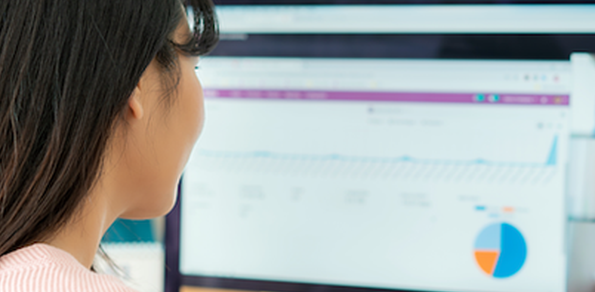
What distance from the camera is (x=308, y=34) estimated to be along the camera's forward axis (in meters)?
0.63

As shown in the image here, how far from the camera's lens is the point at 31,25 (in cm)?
40

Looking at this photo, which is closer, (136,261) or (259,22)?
(259,22)

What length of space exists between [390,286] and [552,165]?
7.5 inches

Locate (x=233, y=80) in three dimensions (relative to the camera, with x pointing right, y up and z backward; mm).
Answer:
(-66, 67, -649)

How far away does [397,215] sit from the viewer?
0.62 meters

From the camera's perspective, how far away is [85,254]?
1.53 feet

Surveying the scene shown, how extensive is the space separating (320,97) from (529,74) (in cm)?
20

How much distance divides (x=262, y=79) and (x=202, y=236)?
0.17m

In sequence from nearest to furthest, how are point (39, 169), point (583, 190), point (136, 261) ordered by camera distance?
point (39, 169) < point (583, 190) < point (136, 261)

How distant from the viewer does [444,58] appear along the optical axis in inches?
23.5

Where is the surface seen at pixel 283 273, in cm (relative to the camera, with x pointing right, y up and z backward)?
(-1, -13, -64)

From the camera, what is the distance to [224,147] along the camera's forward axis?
25.8 inches

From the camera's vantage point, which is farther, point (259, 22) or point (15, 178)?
point (259, 22)

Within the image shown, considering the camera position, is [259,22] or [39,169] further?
[259,22]

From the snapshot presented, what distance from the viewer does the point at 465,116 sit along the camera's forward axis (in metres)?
0.60

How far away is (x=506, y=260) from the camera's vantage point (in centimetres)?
59

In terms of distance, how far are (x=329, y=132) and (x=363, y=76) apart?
65 mm

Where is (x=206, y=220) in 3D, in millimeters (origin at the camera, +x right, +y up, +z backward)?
(-95, -77, -660)

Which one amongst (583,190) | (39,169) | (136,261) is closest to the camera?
(39,169)

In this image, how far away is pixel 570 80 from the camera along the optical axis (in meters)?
0.57

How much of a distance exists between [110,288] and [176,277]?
1.02ft

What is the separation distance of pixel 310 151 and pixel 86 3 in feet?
0.93
